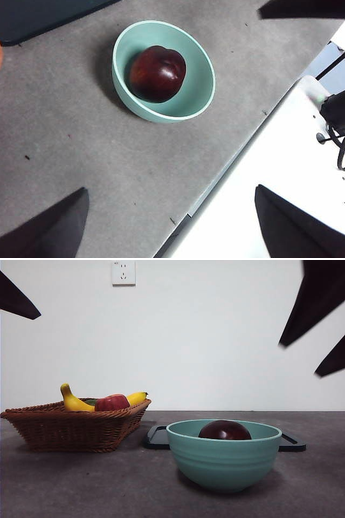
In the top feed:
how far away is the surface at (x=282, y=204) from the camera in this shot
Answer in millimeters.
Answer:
approximately 101 millimeters
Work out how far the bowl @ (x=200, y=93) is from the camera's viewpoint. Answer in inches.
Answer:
approximately 13.3 inches
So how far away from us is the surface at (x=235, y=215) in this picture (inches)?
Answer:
approximately 13.8 inches
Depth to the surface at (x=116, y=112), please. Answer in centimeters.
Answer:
approximately 32.8 centimeters
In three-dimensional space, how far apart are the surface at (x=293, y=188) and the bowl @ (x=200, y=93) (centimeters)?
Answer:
approximately 19.6 centimeters
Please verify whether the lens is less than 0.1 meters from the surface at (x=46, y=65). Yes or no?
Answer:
no
